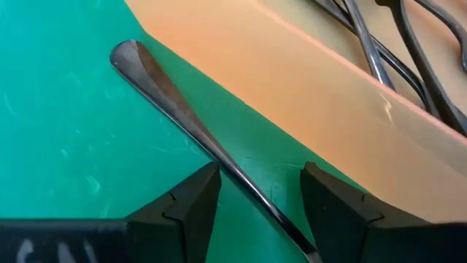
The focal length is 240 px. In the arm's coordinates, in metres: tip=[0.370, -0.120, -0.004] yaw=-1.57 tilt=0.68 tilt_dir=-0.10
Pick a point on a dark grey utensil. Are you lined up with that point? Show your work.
Dark grey utensil: pixel (189, 128)
Going straight down, the gripper lands at: (257, 174)
Offset right in the picture ≈ -0.033 m
Offset up in the picture ≈ 0.020 m
Picture right, in the arm's axes = (cos(yaw), sin(yaw)) = (cos(-1.57), sin(-1.57)) = (0.001, -1.000)
Picture up, in the arm's axes = (-sin(yaw), cos(yaw)) = (1.000, 0.001)
Move = offset right · picture right + offset up · picture up = -0.033 · (0.001, -1.000) + 0.020 · (1.000, 0.001) = (0.020, 0.033) m
Target = tip + move = (0.370, -0.120) + (0.020, 0.033) = (0.390, -0.087) m
Length of the move = √(0.020² + 0.033²) = 0.039 m
Lined up (within 0.02 m)? 0.039 ≥ 0.02, so no
